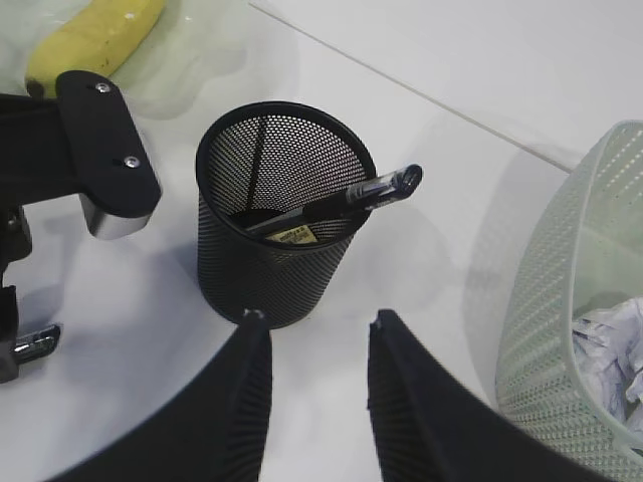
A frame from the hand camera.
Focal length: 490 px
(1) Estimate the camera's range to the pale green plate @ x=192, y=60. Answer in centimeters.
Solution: 38.4 centimeters.
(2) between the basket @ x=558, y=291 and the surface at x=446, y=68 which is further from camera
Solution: That's the surface at x=446, y=68.
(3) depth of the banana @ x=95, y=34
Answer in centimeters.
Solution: Roughly 32.9 centimeters.
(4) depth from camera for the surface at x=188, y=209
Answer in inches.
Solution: Around 12.5 inches.
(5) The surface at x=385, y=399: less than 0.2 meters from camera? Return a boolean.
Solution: true
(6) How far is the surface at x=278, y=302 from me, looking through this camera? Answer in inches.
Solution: 10.0 inches from the camera.
